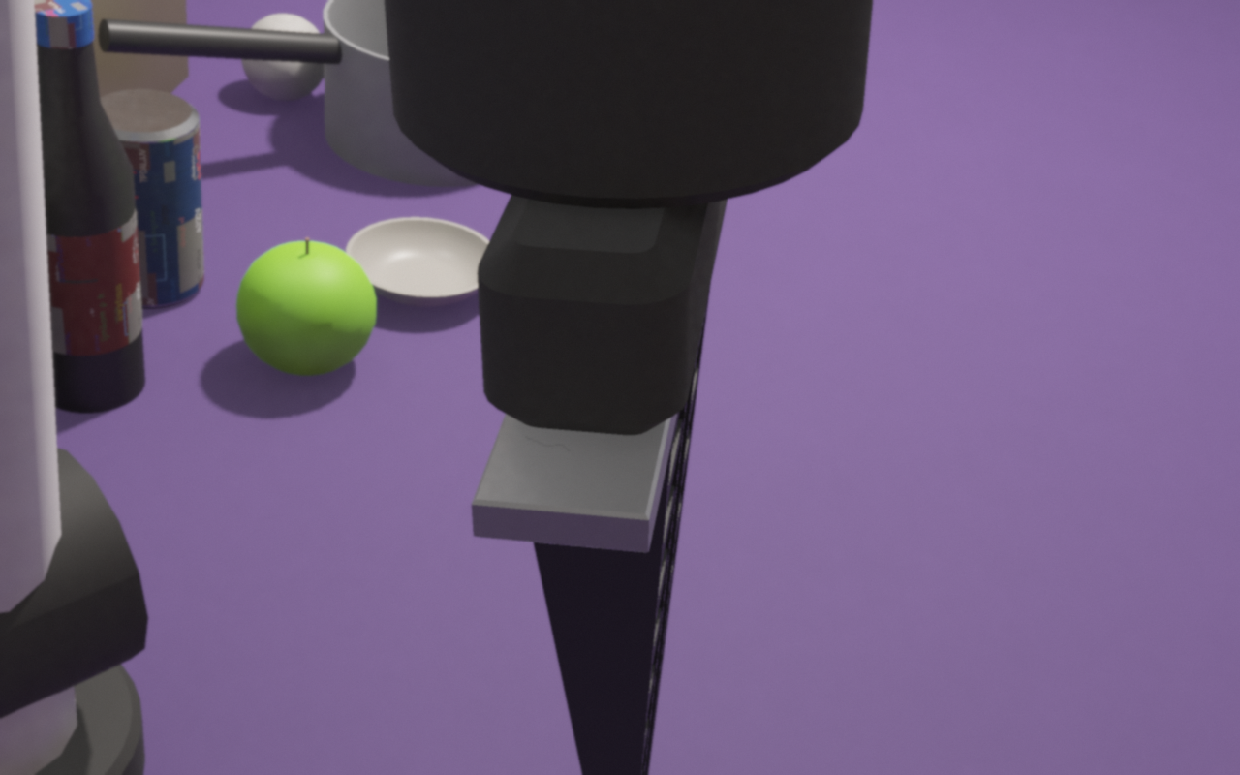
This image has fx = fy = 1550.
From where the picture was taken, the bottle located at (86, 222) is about 32.0 inches away.
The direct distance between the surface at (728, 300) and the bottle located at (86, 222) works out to 17.2 inches.
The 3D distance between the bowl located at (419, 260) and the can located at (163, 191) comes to 7.5 inches.
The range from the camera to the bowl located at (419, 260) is 41.5 inches.
